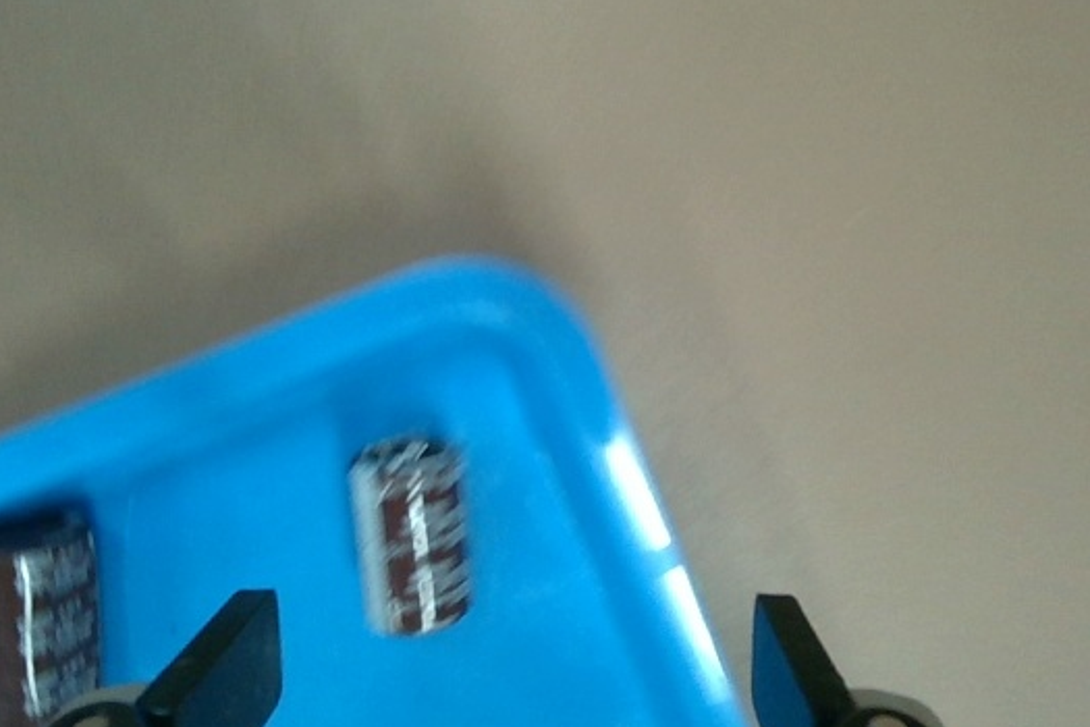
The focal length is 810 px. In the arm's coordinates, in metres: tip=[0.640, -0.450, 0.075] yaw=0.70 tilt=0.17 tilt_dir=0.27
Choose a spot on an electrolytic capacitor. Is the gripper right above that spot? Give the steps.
Electrolytic capacitor: at (405, 480)
Where the gripper would land: (494, 506)
Gap right in the picture ≈ -0.023 m
Gap up in the picture ≈ 0.017 m
Picture right, in the arm's axes = (cos(yaw), sin(yaw)) = (cos(0.70), sin(0.70)) = (0.765, 0.644)
Picture up, in the arm's axes = (-sin(yaw), cos(yaw)) = (-0.644, 0.765)
Move = gap right * picture right + gap up * picture up = -0.023 * (0.765, 0.644) + 0.017 * (-0.644, 0.765) = (-0.029, -0.002) m
Target = tip + move = (0.640, -0.450) + (-0.029, -0.002) = (0.611, -0.452) m
Distance to move = sqrt((-0.029)^2 + (-0.002)^2) = 0.029 m
Lined up (within 0.02 m)? 0.029 >= 0.02, so no
